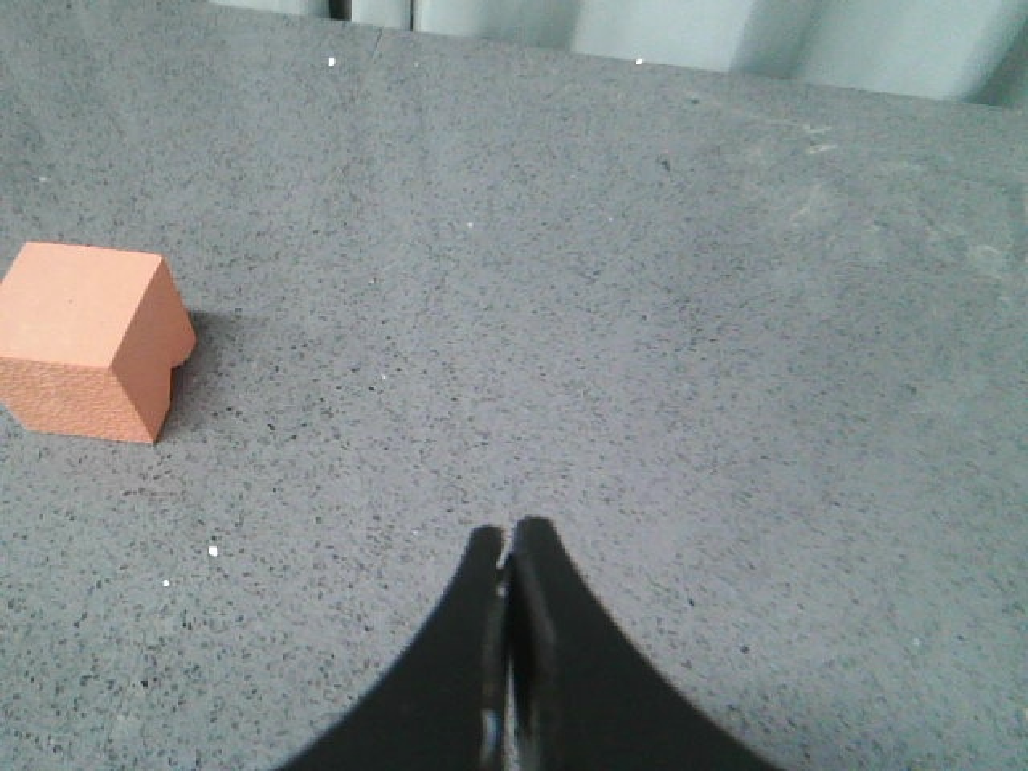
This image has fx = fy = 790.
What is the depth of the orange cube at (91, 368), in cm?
34.4
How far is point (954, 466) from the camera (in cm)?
38.8
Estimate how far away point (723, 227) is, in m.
0.48
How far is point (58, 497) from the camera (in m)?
0.34
